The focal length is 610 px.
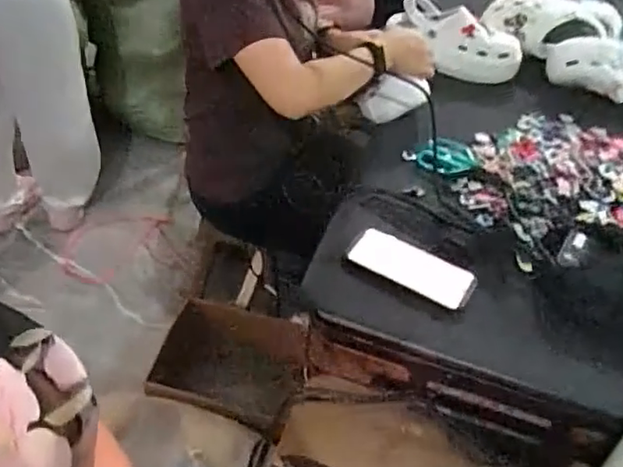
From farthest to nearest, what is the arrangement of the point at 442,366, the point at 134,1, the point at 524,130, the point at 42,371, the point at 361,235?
the point at 134,1
the point at 524,130
the point at 361,235
the point at 442,366
the point at 42,371

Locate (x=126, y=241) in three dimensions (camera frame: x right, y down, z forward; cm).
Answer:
(-58.6, 2.4, 186.9)

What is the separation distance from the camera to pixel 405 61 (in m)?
1.024

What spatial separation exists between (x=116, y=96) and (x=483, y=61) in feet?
4.276

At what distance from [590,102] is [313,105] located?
0.653 meters

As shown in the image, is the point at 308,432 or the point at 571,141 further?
the point at 571,141

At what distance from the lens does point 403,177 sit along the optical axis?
3.195ft

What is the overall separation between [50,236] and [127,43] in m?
0.663

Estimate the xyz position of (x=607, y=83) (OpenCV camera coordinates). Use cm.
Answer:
(51.5, -26.8, 113.0)

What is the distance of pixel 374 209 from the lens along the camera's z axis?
0.890 m

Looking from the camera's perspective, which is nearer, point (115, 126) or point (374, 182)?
point (374, 182)

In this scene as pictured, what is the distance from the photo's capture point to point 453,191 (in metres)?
0.958

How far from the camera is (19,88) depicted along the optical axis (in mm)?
1574

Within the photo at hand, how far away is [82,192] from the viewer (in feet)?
5.999

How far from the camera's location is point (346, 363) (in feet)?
2.690

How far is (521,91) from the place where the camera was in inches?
49.05

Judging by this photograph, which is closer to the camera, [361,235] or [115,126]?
[361,235]

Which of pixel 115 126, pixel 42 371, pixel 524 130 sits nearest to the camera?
pixel 42 371

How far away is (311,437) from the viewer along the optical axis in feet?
2.559

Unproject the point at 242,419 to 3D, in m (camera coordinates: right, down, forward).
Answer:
(-0.133, 0.351, 1.159)

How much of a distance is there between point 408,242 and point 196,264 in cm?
99.6

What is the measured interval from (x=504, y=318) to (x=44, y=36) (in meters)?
1.232

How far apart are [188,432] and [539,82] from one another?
95.4 cm
